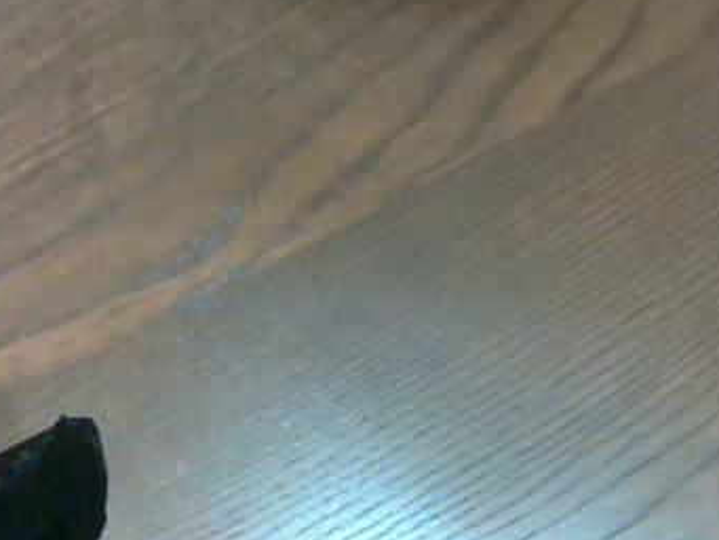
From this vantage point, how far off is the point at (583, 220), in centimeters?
27.1 centimeters
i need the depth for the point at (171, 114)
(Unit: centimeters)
28.5 centimeters
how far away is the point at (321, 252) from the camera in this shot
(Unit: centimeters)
28.3 centimeters
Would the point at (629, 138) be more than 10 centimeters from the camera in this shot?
yes
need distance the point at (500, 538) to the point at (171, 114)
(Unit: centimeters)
22.0 centimeters
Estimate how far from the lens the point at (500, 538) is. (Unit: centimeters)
28.5 centimeters
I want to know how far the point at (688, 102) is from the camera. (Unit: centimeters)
26.3 centimeters
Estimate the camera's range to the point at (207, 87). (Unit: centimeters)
28.2 centimeters
